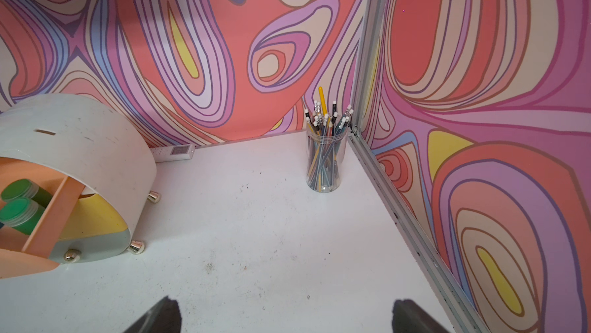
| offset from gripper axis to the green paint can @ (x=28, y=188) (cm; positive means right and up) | -34.9, -4.7 |
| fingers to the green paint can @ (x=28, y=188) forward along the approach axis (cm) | 19.7 |
